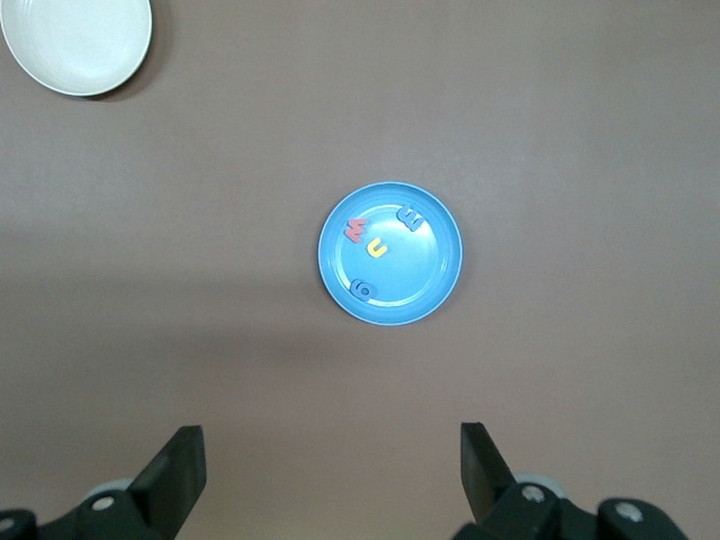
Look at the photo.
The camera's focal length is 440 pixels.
What's the camera depth reading for the spot at (248, 74)? Answer in cm. Format: JSON -> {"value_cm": 59.8}
Estimate the camera's range to the blue plate located at (425, 279). Answer in cm. Format: JSON -> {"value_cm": 61.8}
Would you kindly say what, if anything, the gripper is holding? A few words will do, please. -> Nothing, it's empty
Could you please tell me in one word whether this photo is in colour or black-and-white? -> Colour
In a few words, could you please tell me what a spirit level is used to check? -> Whether a surface is level
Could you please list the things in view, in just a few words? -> Two plates, toy letters, gripper fingers
